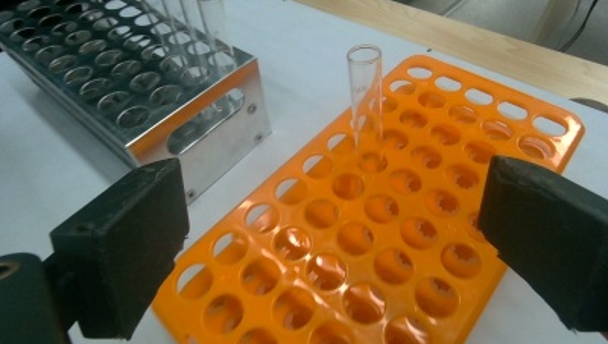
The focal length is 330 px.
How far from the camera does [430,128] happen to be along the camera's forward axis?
204 millimetres

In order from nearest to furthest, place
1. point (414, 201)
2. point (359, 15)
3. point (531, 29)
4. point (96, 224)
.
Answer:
point (96, 224) < point (414, 201) < point (359, 15) < point (531, 29)

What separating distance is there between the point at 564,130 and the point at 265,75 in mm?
248

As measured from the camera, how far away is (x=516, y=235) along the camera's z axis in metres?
0.079

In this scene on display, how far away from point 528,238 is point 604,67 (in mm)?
375

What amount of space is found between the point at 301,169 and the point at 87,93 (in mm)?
148

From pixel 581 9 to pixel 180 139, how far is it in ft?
4.973

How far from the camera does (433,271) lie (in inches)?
5.90

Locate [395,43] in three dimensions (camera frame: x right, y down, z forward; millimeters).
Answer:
(96, -134, 343)

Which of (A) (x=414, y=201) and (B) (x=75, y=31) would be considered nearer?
(A) (x=414, y=201)

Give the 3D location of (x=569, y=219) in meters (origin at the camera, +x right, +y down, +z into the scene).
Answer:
(0.054, 0.010, 0.065)

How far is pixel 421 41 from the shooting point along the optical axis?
0.377 meters

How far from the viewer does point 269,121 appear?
27.0 cm

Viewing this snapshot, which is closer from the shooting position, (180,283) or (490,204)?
(490,204)

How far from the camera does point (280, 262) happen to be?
0.525 ft

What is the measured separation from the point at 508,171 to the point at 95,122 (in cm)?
21.5

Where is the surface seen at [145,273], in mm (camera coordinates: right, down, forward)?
(-35, 23, 74)

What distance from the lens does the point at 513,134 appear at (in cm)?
19.5

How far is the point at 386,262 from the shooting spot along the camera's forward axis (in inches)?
6.17

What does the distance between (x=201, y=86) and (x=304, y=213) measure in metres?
0.105

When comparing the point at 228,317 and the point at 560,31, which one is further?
the point at 560,31

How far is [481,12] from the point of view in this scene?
5.372ft

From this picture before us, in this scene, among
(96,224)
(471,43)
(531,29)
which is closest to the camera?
(96,224)
